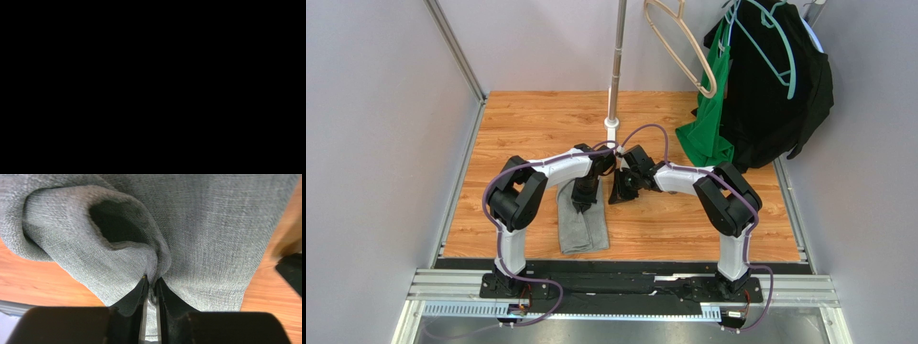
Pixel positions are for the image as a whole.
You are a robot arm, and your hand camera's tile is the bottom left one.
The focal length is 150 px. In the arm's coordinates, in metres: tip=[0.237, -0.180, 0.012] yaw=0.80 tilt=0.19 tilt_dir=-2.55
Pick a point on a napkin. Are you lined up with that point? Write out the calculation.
Napkin: at (205, 237)
Going straight down, the gripper lands at: (152, 279)
Offset right in the image ≈ 0.037 m
Offset up in the image ≈ 0.057 m
Image right, in the arm's axes = (cos(yaw), sin(yaw)) = (cos(0.80), sin(0.80)) = (0.697, 0.717)
Image up, in the arm's axes = (-sin(yaw), cos(yaw)) = (-0.717, 0.697)
Move = offset right · image right + offset up · image up = 0.037 · (0.697, 0.717) + 0.057 · (-0.717, 0.697) = (-0.015, 0.066) m
Goal = tip + move = (0.237, -0.180) + (-0.015, 0.066) = (0.222, -0.114) m
Length of the move = √((-0.015)² + 0.066²) = 0.068 m
Lined up (within 0.02 m)? 0.068 ≥ 0.02, so no
